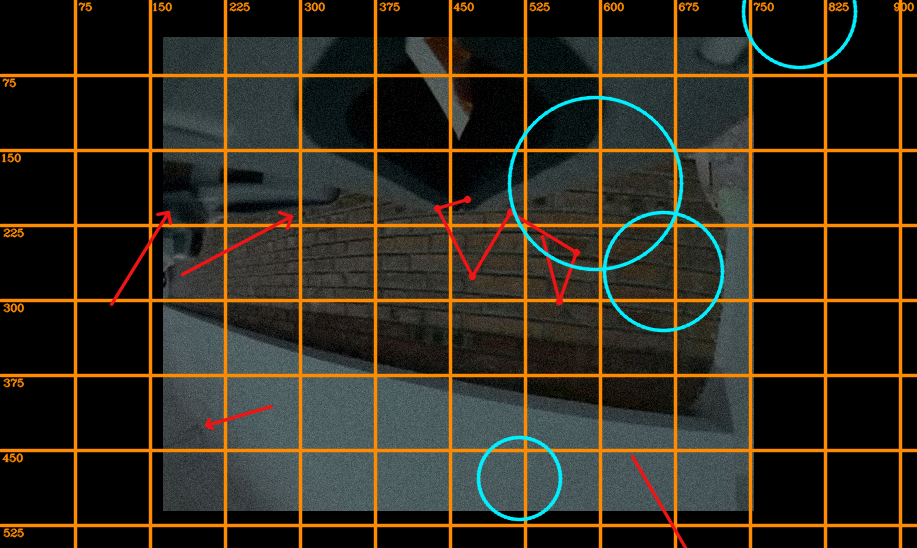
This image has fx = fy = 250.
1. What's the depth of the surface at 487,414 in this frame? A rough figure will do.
541 mm
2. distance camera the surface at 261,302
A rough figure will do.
1221 mm
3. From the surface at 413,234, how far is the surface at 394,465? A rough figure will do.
762 mm
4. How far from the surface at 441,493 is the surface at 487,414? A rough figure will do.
338 mm
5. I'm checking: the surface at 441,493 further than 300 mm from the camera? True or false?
true
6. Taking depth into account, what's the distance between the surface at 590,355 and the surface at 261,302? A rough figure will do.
1607 mm
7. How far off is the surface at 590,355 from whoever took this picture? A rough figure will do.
594 mm
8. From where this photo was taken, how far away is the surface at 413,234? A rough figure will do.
823 mm
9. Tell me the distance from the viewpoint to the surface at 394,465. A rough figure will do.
644 mm
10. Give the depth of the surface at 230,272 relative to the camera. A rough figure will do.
1438 mm
